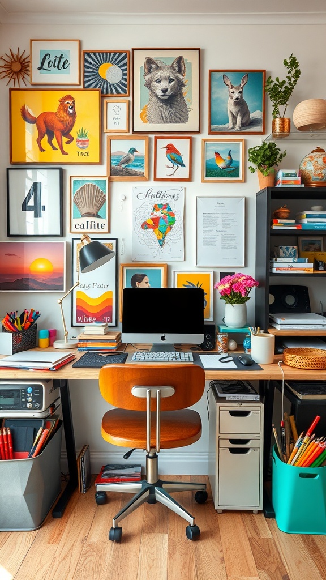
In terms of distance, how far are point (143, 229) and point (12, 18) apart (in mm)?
1483

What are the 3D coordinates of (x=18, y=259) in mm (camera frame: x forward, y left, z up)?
(2459, 899, 193)

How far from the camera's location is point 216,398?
2.08 m

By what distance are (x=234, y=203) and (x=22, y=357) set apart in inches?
59.4

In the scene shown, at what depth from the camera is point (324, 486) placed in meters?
1.85

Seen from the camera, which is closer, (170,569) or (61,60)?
(170,569)

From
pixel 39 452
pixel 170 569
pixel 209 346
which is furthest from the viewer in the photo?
pixel 209 346

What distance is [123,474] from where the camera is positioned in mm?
2348

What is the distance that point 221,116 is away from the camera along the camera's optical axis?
2400 mm

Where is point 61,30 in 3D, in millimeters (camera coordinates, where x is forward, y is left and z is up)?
(2389, 616, 1571)

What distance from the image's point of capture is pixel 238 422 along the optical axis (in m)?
2.00

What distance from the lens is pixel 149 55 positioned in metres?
2.38

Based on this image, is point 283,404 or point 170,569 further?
point 283,404

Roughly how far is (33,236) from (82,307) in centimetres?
54

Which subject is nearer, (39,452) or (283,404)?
(39,452)

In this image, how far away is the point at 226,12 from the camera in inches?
91.7

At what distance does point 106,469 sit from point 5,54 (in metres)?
2.61

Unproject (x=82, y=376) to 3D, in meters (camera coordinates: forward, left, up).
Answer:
(1.87, 0.38, -0.41)

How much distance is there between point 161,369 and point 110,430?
45 cm

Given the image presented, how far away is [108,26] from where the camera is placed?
7.80 ft

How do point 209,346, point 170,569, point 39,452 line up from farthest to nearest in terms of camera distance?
point 209,346
point 39,452
point 170,569

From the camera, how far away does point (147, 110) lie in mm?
2404

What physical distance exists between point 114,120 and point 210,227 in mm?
877
